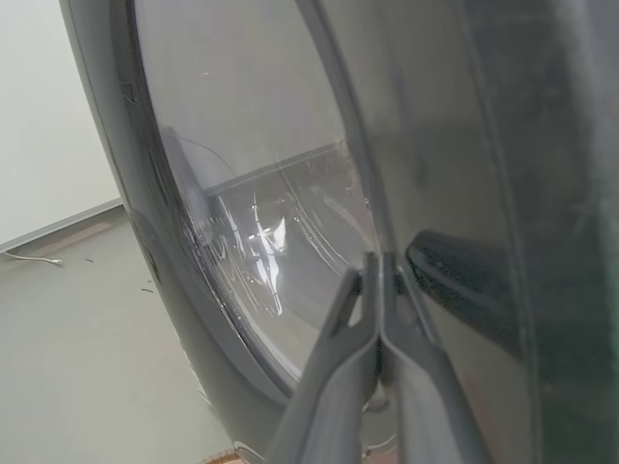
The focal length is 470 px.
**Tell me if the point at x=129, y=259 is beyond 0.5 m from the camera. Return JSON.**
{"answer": true}

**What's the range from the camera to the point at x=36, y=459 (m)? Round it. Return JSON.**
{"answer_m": 0.64}

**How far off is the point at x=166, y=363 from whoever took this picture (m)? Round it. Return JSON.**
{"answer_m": 0.77}

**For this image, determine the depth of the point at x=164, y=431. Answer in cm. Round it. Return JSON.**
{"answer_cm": 65}

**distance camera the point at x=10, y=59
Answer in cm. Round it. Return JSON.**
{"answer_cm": 87}

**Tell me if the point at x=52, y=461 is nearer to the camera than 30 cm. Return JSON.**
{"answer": false}

